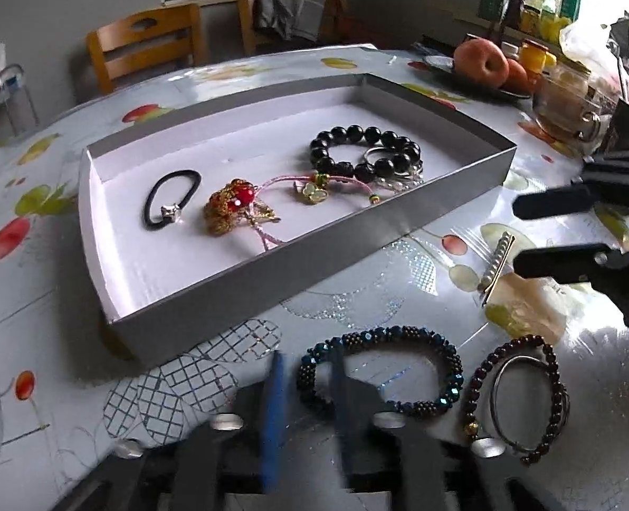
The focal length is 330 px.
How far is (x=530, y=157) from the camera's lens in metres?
0.293

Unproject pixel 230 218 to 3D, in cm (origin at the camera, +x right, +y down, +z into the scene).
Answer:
(-4.7, -2.1, 17.7)

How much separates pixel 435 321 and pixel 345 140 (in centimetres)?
17.2

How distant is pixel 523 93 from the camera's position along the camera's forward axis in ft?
1.412

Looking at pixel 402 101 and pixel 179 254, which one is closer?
pixel 179 254

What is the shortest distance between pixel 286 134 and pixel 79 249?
191 mm

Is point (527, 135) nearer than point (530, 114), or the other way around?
point (527, 135)

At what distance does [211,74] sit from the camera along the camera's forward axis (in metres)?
0.450

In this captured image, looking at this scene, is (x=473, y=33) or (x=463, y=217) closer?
(x=463, y=217)

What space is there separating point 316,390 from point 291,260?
54 mm

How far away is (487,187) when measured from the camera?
0.224 meters

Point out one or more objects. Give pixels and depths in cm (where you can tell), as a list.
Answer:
- pearl hair clip (498, 263): 17.5 cm
- black hair tie (169, 194)
- metal bangle (519, 396)
- grey tray (414, 219): 18.0 cm
- blue bead bracelet (383, 368)
- black bead bracelet (361, 153)

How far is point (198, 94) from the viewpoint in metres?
0.376

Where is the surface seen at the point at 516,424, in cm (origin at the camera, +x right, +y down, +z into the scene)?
(8.9, 7.2, 10.8)

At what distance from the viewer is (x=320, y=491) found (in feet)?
0.310

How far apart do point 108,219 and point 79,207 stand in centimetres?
4.6

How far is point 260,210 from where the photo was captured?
0.197 metres

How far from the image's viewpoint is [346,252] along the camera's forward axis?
0.512 feet
